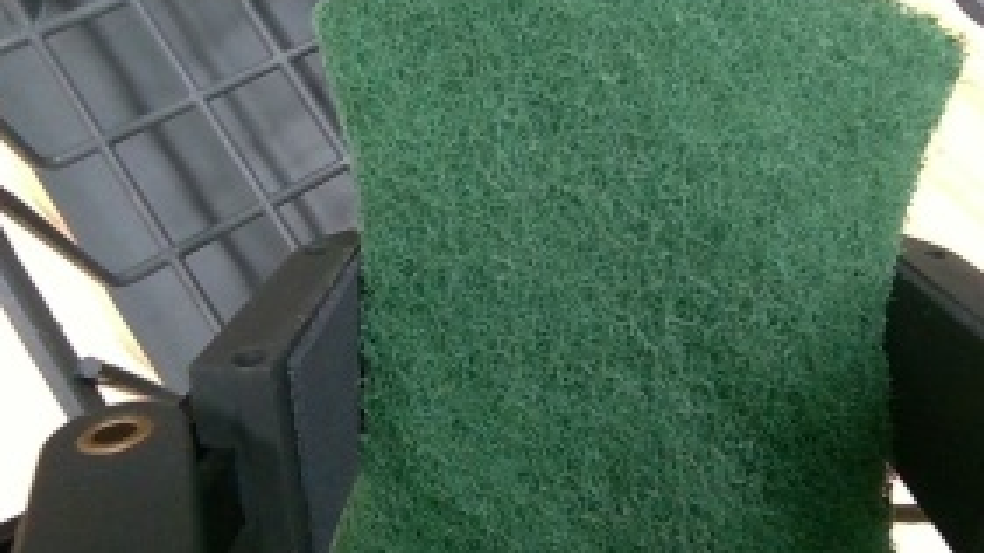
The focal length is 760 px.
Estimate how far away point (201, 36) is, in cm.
17.6
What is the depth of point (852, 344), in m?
0.080
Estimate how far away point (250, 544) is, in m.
0.069
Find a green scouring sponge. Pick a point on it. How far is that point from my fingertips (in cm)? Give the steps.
Where the fingertips would meet: at (612, 299), depth ≈ 11.2 cm
Green scouring sponge: at (642, 106), depth ≈ 7.9 cm
Forward = object depth - fingertip depth = 7.9 - 11.2 = -3.3 cm
Right of the fingertips ≈ 0.1 cm
Down from the fingertips ≈ -2.2 cm
Distance = sqrt(forward^2 + right^2 + down^2) = sqrt((-3.3)^2 + 0.1^2 + (-2.2)^2) = 4.0 cm
